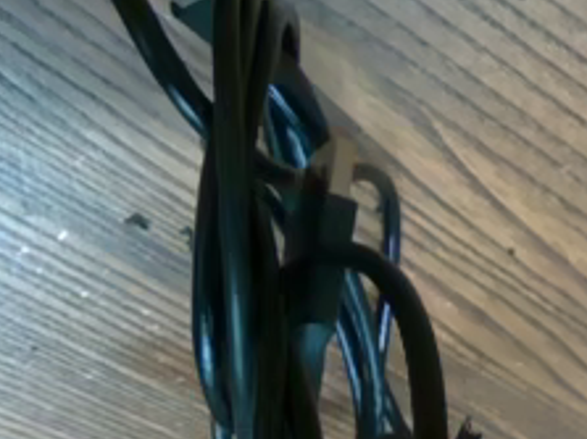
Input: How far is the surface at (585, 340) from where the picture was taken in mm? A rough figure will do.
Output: 281 mm.
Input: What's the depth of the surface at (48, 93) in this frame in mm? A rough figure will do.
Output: 213 mm.
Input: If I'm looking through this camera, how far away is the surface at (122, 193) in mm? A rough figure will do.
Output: 230 mm.
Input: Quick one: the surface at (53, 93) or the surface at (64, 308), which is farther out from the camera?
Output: The surface at (64, 308).
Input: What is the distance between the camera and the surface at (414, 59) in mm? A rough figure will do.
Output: 218 mm.
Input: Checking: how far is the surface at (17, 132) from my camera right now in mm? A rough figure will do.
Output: 218 mm.
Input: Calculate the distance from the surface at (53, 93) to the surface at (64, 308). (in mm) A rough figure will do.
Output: 64 mm.
